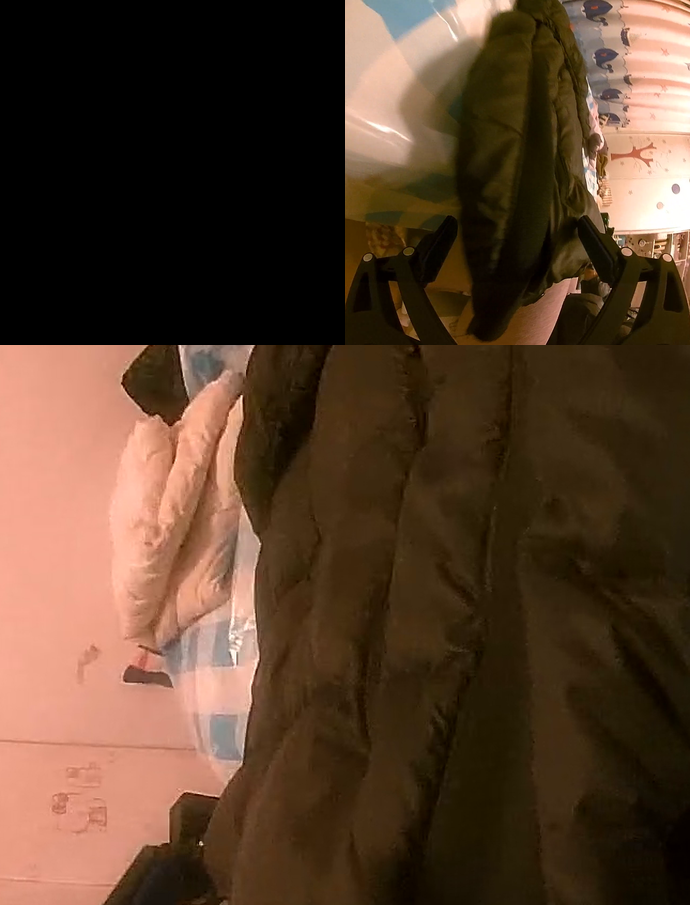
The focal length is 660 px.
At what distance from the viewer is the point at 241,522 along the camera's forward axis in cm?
78.0

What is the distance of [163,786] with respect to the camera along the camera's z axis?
1025mm

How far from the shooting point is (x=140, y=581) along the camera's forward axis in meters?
0.811

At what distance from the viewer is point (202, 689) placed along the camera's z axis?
834 millimetres

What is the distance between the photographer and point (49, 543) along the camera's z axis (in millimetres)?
1048

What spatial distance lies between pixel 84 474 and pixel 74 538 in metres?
0.118

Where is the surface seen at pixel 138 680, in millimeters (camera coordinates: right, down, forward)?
(-336, 85, 1039)

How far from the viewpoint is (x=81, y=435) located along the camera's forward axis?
43.00 inches

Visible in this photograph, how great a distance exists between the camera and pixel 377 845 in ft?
0.504

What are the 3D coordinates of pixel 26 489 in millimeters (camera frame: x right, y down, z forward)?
(-563, -246, 1058)

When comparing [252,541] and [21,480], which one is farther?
[21,480]

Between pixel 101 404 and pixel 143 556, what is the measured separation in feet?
1.676

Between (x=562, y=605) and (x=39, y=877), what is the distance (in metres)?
1.082

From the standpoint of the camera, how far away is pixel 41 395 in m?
1.093

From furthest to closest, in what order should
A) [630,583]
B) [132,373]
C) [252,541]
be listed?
[132,373] > [252,541] > [630,583]

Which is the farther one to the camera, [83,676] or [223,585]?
[83,676]

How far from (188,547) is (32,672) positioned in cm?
42.3

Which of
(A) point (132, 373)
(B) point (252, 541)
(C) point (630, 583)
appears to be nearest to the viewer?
(C) point (630, 583)

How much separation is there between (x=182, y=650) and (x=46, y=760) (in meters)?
0.329

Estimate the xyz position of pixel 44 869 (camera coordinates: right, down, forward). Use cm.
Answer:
(-50.4, 38.8, 95.8)

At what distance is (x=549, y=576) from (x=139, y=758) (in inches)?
39.56

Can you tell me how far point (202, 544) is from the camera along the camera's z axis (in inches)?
31.06
